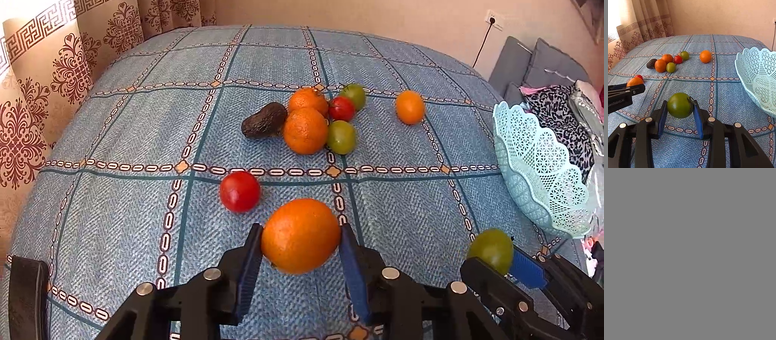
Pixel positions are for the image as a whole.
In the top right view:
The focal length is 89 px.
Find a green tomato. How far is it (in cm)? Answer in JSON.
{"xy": [679, 105], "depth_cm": 10.1}
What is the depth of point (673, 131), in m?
0.14
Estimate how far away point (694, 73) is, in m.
0.23
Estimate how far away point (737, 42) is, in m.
0.33
